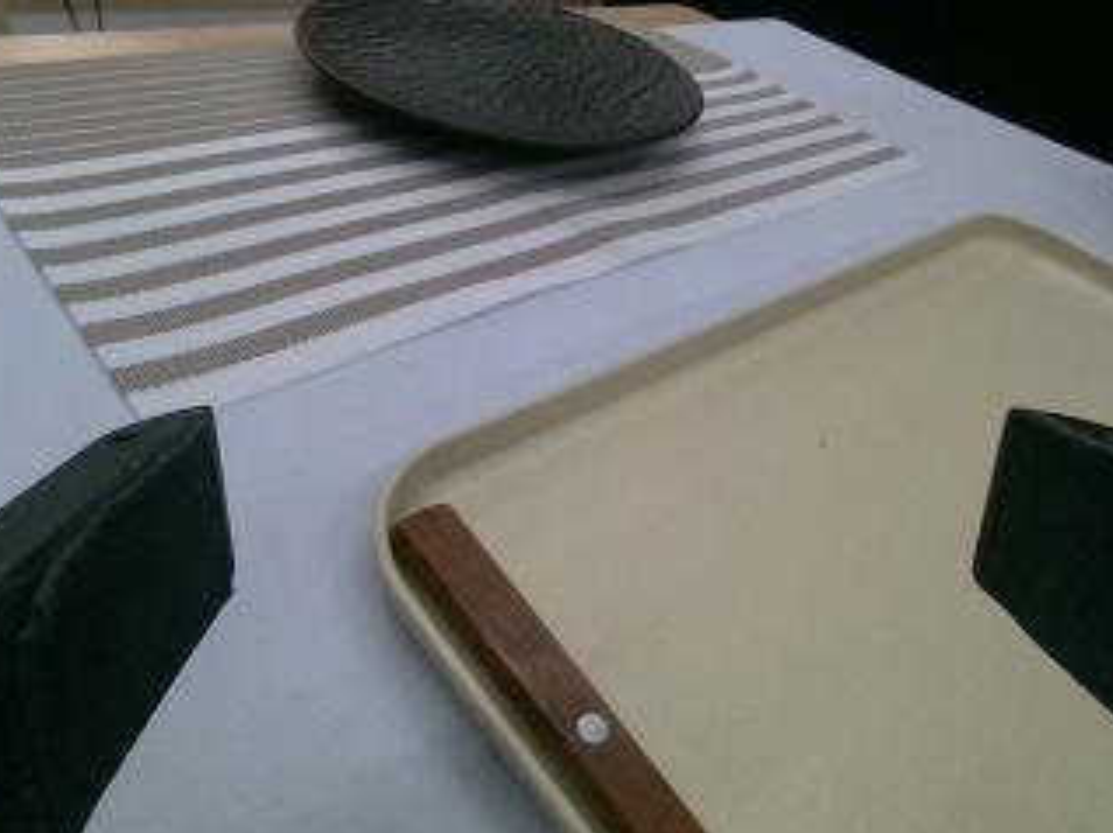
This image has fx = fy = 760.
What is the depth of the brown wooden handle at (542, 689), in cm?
15.6
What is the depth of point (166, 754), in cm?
14.3
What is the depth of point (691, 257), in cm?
32.0
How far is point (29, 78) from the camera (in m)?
0.331
